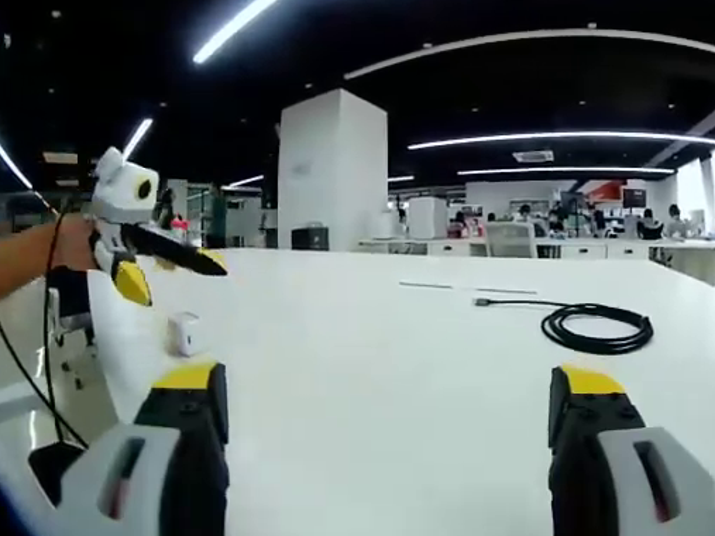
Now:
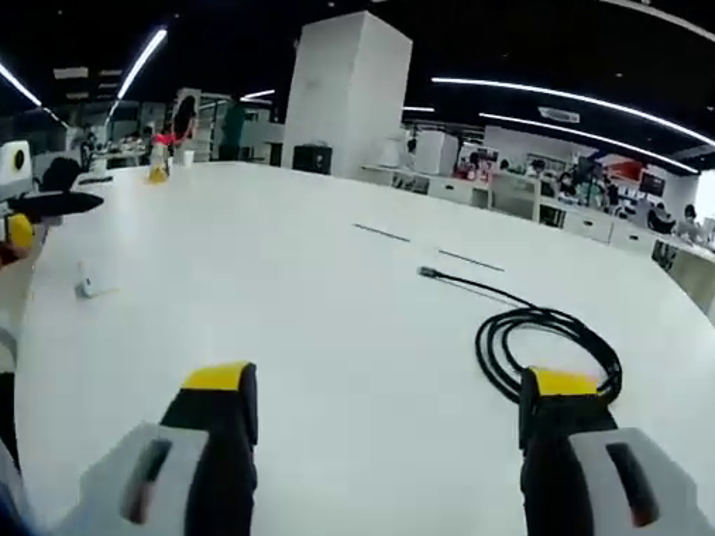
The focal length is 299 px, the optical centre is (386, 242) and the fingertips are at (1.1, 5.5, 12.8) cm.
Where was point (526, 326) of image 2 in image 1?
[572, 316]
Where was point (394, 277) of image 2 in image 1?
[449, 314]
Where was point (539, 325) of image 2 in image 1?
[580, 314]
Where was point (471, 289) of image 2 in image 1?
[522, 306]
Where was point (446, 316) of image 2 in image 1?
[508, 333]
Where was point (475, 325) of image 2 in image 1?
[536, 327]
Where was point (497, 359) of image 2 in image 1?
[564, 336]
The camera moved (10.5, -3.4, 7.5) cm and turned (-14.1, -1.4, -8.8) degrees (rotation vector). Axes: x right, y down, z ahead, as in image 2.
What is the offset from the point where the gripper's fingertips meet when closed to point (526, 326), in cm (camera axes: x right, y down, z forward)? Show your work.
Match in image 1: (572, 316)
Lens distortion: too large to triangulate
Depth ~ 28.3 cm
Right of the camera ~ 14.8 cm
Down from the camera ~ 8.9 cm
Offset = (right, down, depth) - fingertips = (14.8, 8.9, 28.3) - (1.1, 5.5, 12.8) = (13.7, 3.4, 15.5) cm
Between the fingers? no
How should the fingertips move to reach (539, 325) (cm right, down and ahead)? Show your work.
Match in image 1: (580, 314)
Lens distortion: too large to triangulate
Depth ~ 28.6 cm
Right of the camera ~ 16.6 cm
Down from the camera ~ 9.0 cm
Offset = (right, down, depth) - fingertips = (16.6, 9.0, 28.6) - (1.1, 5.5, 12.8) = (15.5, 3.5, 15.8) cm
Between the fingers? no
